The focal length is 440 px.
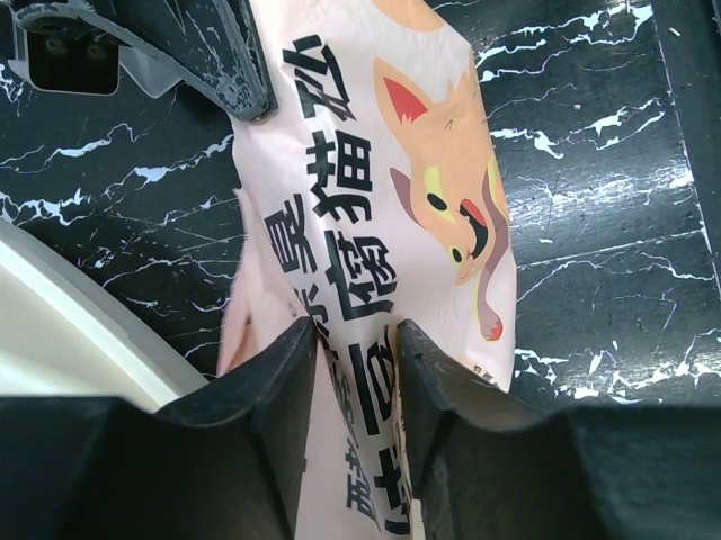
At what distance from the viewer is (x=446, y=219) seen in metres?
0.17

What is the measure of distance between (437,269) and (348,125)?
0.199ft

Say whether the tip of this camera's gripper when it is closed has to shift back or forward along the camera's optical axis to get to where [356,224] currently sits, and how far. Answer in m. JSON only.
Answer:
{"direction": "back", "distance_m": 0.018}

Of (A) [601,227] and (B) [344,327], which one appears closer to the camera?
(B) [344,327]

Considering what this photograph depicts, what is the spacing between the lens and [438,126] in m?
0.17

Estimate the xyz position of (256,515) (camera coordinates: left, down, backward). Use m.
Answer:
(0.019, 0.043, -0.077)

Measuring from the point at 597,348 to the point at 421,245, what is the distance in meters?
0.19

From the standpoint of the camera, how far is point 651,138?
0.27m

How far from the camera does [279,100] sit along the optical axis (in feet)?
0.42

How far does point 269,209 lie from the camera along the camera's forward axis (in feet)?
0.44

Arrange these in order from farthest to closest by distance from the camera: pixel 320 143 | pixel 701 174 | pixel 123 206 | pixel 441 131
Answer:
pixel 123 206, pixel 701 174, pixel 441 131, pixel 320 143

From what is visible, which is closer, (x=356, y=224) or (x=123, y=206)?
(x=356, y=224)

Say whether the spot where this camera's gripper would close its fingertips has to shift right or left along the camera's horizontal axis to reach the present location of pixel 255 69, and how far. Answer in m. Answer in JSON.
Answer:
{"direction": "left", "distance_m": 0.028}

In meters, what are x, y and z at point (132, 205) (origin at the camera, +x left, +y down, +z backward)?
(0.179, -0.054, -0.341)

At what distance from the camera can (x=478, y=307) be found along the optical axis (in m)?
0.19

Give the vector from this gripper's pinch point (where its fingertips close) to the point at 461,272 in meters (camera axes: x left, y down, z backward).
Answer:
(-0.042, -0.020, -0.027)

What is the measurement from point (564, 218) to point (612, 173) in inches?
1.55

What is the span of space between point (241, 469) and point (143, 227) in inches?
12.53

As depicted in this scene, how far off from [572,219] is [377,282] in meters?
0.20

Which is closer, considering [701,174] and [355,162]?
[355,162]

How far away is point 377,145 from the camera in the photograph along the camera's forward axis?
0.14m

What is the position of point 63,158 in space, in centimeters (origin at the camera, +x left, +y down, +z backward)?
(24.2, -9.4, -35.3)

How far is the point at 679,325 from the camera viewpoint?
0.873ft

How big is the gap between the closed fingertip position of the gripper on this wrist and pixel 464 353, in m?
0.06

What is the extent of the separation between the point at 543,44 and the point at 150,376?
31.4cm

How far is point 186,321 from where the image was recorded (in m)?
0.33

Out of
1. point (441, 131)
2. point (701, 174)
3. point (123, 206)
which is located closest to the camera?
point (441, 131)
